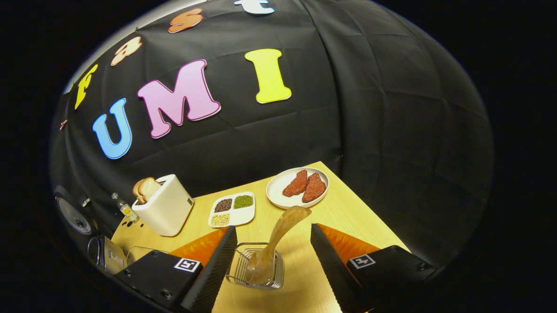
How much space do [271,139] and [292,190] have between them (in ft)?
1.073

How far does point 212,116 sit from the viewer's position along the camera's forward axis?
576 millimetres

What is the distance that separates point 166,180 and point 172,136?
236 millimetres

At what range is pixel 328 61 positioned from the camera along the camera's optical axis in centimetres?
65.4

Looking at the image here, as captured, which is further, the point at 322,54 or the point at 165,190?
the point at 322,54

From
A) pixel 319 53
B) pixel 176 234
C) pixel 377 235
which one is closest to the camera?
pixel 377 235

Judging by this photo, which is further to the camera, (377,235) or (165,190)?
(165,190)

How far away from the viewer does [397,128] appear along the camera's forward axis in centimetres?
55.3

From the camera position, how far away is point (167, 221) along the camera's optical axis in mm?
338

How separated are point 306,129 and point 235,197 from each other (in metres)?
0.501

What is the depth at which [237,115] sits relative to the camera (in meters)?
0.612

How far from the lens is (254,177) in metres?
0.739

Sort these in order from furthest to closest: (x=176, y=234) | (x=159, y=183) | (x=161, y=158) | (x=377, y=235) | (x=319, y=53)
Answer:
(x=319, y=53) → (x=161, y=158) → (x=159, y=183) → (x=176, y=234) → (x=377, y=235)

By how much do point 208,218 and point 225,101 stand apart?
0.522m

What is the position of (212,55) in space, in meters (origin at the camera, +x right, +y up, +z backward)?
(-0.284, 0.512, -0.472)

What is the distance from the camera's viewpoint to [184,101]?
0.505 meters

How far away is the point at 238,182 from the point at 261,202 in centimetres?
29.2

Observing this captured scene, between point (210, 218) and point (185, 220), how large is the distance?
13.0 centimetres

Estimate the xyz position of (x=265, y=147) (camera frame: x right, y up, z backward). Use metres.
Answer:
(-0.061, 0.049, -0.706)

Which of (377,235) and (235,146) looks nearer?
(377,235)

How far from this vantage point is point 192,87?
49.7 centimetres

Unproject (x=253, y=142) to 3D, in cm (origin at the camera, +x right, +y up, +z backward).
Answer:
(-11.3, 7.4, -67.8)

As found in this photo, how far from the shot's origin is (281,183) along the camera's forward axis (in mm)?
529
